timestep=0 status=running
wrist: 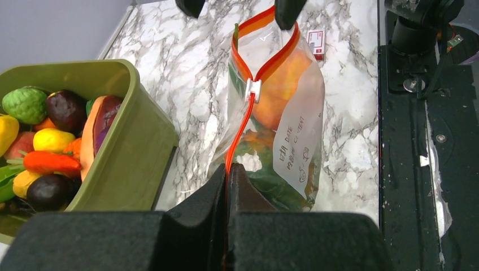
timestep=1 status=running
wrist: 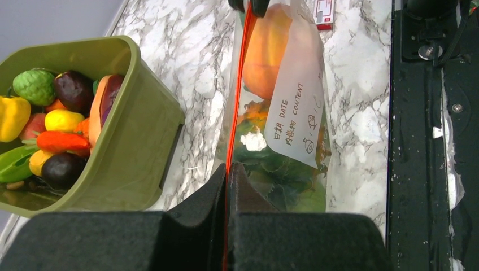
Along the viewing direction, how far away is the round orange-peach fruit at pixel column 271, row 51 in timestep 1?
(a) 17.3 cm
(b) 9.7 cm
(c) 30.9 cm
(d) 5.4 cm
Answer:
(a)
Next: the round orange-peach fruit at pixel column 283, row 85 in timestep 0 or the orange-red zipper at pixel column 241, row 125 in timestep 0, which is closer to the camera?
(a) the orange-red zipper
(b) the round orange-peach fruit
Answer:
(a)
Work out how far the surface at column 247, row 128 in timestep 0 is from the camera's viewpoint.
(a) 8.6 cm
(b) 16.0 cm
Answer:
(b)
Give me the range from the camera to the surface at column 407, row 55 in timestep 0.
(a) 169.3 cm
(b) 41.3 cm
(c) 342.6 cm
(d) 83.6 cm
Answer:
(b)
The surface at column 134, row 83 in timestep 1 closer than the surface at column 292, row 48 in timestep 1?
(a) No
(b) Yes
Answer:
(a)
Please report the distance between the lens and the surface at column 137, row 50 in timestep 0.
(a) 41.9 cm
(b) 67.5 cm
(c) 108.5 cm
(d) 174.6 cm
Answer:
(b)
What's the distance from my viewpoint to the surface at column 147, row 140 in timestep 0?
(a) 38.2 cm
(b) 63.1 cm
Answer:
(a)
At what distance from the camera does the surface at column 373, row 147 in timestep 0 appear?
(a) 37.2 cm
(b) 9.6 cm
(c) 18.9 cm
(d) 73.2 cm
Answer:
(a)
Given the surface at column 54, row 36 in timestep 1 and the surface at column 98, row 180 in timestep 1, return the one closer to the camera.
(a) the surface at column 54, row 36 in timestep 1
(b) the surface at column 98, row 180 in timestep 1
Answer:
(b)
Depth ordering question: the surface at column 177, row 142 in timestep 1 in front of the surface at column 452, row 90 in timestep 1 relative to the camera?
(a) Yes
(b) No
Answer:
(b)
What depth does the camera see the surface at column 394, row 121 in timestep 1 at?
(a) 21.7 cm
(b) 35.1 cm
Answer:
(b)
